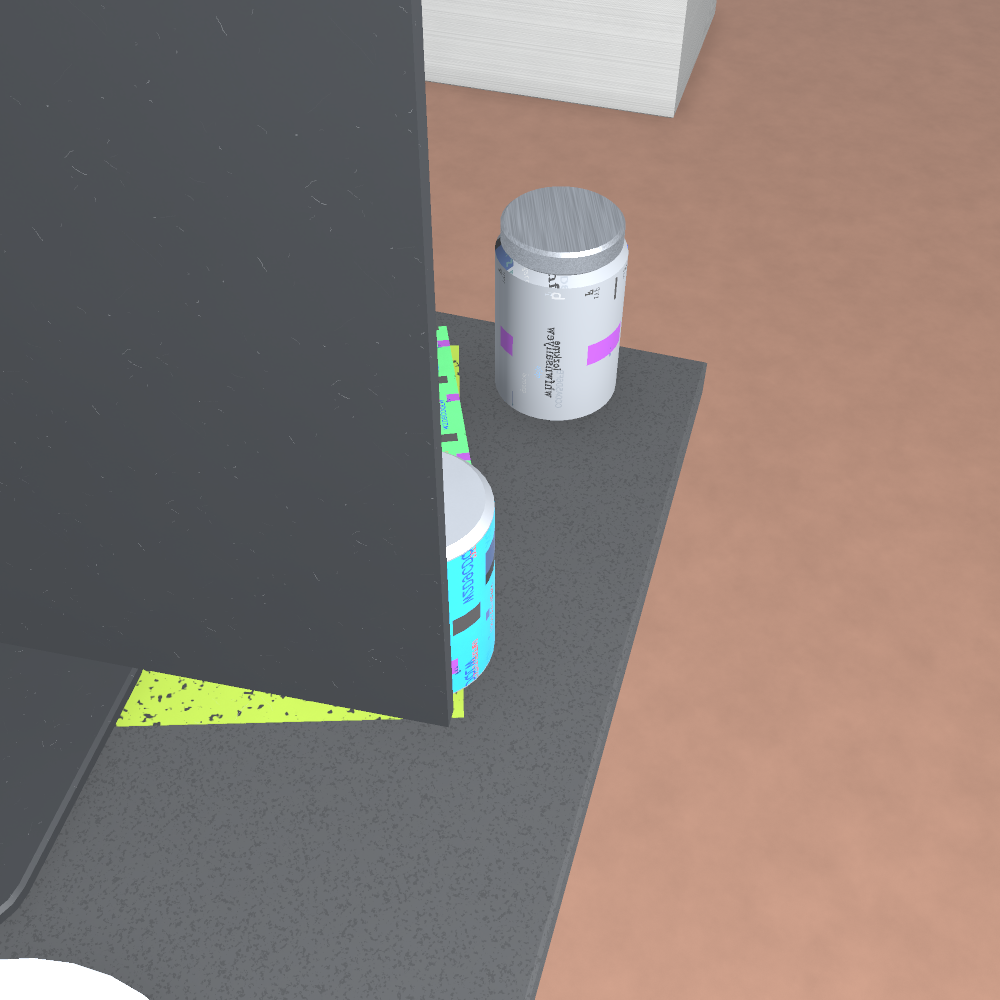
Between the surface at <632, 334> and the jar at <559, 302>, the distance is 1.222 m.
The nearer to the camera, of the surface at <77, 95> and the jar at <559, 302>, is the surface at <77, 95>.
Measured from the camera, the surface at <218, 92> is 0.274 m away.
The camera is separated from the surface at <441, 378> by 0.723 m.
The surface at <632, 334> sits 1.860 m from the camera.
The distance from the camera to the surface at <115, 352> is 0.344 m.
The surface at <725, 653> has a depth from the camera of 1.436 m.
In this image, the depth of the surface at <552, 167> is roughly 2.199 m.
